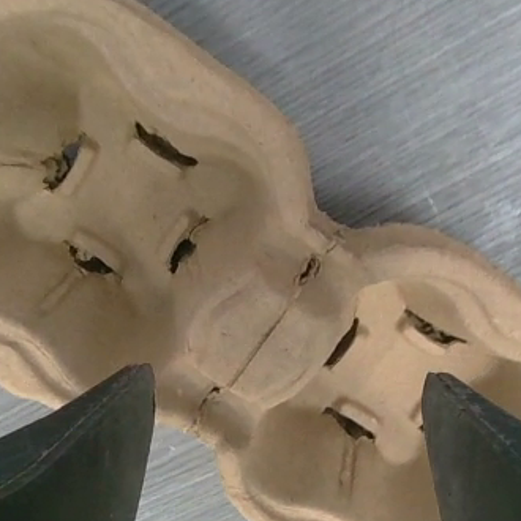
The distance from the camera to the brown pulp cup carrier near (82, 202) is 201 mm.
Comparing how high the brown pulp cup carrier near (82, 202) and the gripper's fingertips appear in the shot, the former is higher.
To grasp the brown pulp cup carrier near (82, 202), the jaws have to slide left.
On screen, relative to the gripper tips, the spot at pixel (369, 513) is lower.
